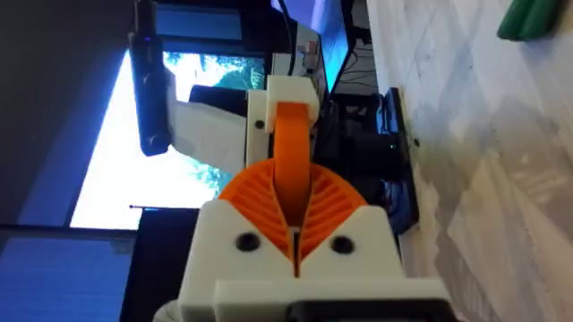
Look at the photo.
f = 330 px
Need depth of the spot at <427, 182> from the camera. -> 36.5 centimetres
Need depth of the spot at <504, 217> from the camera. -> 24.0 centimetres
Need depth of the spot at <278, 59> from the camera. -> 283.3 centimetres
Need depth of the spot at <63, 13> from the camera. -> 298.6 centimetres
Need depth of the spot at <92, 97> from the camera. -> 274.6 centimetres
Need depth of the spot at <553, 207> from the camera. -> 19.8 centimetres
